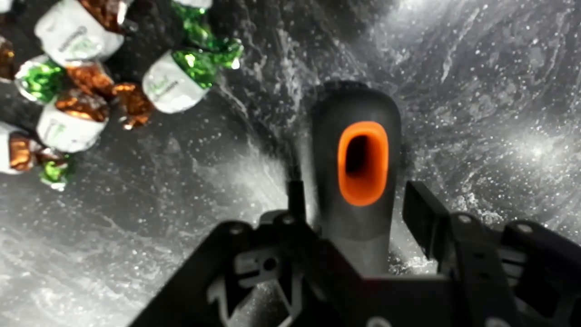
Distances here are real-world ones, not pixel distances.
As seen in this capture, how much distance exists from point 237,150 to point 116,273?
107mm

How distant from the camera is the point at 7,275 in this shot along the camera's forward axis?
18.3 cm

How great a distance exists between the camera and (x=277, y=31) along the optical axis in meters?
0.130

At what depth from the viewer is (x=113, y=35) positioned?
114mm

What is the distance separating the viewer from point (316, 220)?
0.587 feet

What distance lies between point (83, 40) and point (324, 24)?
85mm

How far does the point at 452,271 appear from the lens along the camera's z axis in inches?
3.87

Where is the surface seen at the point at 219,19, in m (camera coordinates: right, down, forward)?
(-0.028, -0.055, 0.125)

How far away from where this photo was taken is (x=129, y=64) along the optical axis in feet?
0.426

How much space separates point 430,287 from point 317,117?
79 mm

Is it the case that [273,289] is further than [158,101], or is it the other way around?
[273,289]

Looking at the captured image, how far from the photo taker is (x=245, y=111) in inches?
5.72

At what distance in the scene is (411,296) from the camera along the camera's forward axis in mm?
89

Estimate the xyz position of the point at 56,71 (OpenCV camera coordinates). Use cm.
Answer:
(-8.4, -3.3, 11.9)

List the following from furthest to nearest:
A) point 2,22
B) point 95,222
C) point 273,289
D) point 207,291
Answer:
point 273,289
point 95,222
point 2,22
point 207,291

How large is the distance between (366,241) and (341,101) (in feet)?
0.217

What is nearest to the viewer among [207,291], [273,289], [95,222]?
[207,291]

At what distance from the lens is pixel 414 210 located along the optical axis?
0.152 metres

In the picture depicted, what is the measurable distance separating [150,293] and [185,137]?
0.109 m

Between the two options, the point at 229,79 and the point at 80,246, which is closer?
the point at 229,79

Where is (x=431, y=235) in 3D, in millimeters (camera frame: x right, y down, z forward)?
(56, 29, 134)

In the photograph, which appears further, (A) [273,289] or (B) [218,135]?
(A) [273,289]

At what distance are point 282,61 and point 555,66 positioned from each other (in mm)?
122
